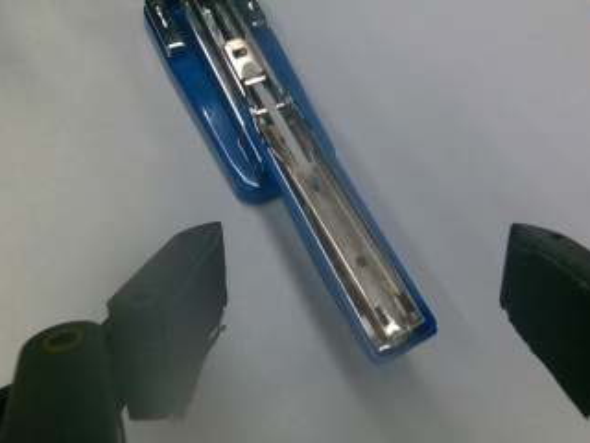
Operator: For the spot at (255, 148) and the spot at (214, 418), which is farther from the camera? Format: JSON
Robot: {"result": "spot at (255, 148)"}
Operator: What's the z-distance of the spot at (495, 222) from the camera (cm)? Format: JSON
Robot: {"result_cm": 18.2}
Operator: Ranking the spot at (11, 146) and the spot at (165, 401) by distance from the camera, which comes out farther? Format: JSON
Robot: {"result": "spot at (11, 146)"}
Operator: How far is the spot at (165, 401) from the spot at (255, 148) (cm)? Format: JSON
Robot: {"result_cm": 12.0}
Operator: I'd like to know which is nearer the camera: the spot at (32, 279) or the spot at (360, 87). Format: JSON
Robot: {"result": "spot at (32, 279)"}
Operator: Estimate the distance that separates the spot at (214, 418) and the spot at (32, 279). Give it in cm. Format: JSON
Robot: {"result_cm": 9.0}
